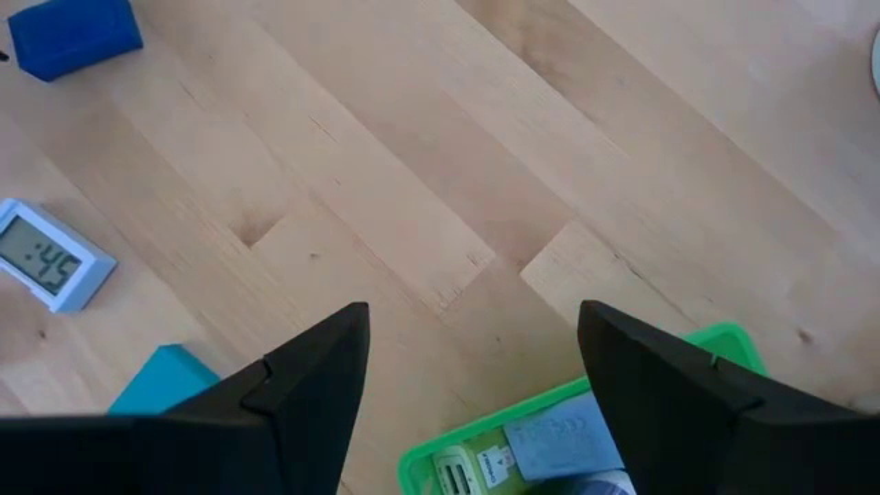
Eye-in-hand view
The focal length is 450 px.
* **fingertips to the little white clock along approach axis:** 12.1 centimeters
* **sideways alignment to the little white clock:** Left: 21.4 centimeters
